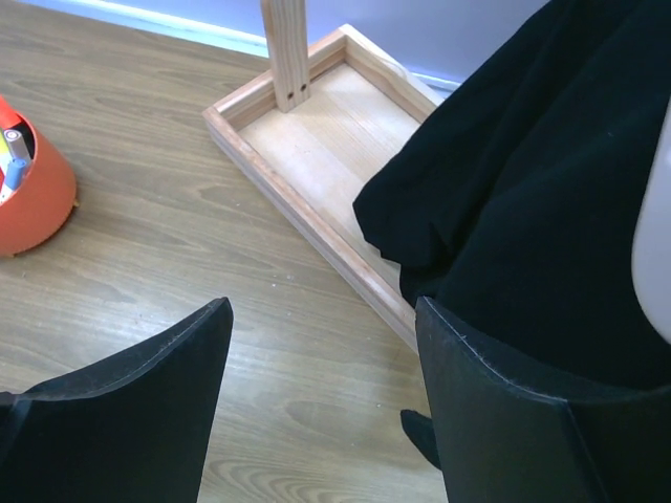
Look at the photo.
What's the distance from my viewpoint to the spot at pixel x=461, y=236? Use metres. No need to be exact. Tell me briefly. Estimated at 0.34 m.
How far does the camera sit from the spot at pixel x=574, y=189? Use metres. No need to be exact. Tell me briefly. Looks like 0.17 m.
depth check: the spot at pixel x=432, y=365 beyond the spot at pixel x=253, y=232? Nope.
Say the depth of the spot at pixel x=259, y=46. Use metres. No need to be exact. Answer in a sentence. The spot at pixel x=259, y=46 sits about 0.61 m away.
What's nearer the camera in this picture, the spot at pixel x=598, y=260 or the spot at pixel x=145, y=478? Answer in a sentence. The spot at pixel x=145, y=478 is nearer the lens.
